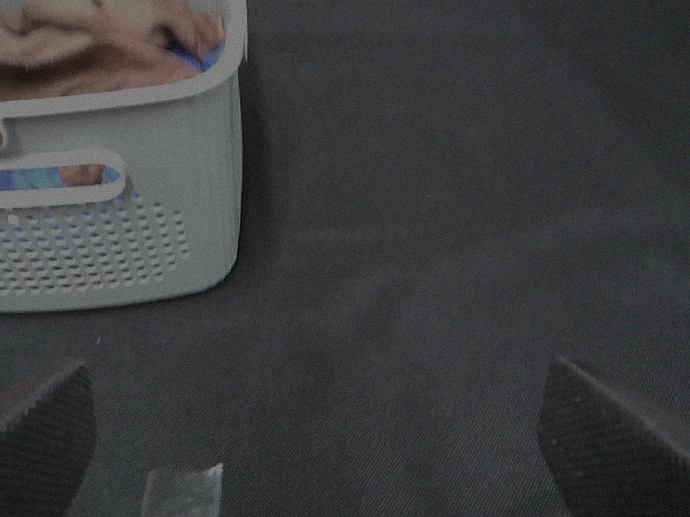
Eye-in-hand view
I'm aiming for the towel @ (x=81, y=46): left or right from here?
left
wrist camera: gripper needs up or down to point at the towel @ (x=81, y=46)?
up
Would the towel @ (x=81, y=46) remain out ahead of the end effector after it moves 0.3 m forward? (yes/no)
yes
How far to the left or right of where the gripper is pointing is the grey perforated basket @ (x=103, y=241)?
0.132 m to the left
